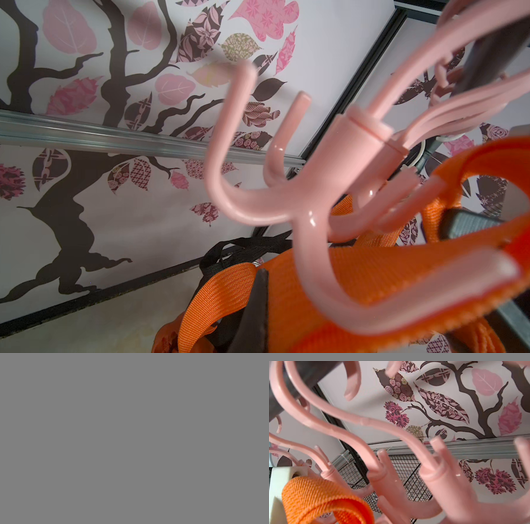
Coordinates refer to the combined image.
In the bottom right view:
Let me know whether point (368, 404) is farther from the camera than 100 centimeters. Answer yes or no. No.
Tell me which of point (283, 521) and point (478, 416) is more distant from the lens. Point (478, 416).
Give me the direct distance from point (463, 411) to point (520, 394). About 10.9 centimeters.
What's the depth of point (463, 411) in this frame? About 48.7 centimeters.
